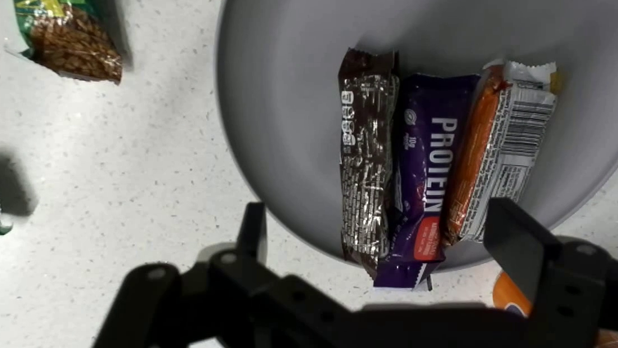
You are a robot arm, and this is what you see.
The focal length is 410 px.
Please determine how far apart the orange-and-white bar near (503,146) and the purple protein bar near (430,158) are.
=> Approximately 39 millimetres
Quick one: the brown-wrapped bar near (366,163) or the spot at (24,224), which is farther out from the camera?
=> The spot at (24,224)
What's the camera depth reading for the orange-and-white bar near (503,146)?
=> Approximately 225 millimetres
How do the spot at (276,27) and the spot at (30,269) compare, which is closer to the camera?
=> The spot at (276,27)
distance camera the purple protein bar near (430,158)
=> Approximately 225 millimetres
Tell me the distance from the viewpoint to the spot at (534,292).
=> Approximately 131 millimetres
